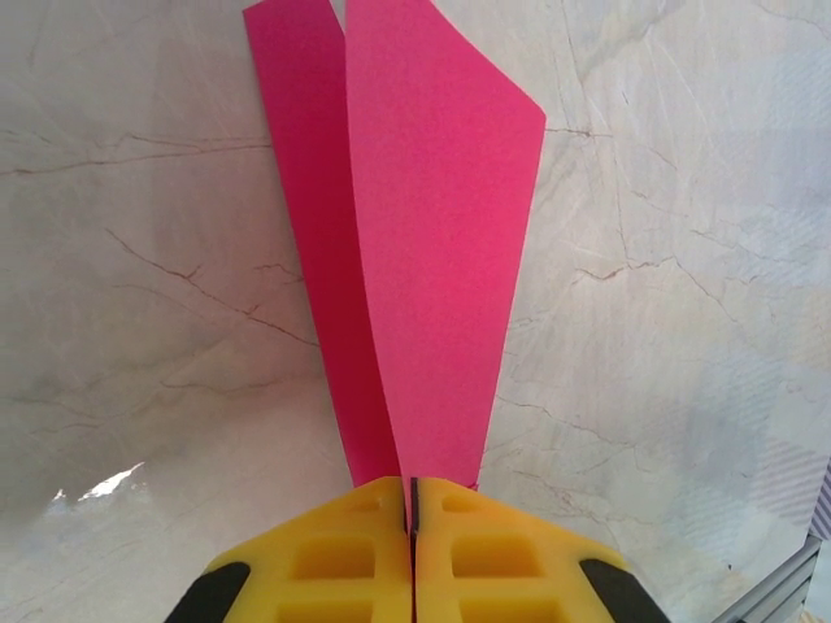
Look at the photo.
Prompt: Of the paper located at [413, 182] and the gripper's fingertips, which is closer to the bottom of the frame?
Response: the gripper's fingertips

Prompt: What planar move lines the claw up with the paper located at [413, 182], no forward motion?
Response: 1 mm right, 46 mm up

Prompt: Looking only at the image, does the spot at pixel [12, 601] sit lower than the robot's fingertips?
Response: yep

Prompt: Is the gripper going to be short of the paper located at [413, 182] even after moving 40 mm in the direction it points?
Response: yep

